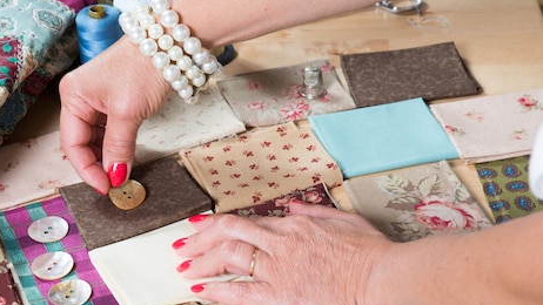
distance from camera to the spool of thread near column 96, row 29: 1117 mm
distance from camera to the pearl bracelet near column 171, row 46: 977 mm
distance from camera to the beige fabric square near column 261, row 165: 1053 mm
distance from camera to the blue fabric piece near column 383, row 137: 1074 mm
distance from camera to pixel column 387, row 156: 1054 mm
distance from camera to pixel column 41, row 114: 1141 mm
pixel column 156, row 204 depth: 1011 mm
measured depth of pixel column 420, row 94: 1122 mm
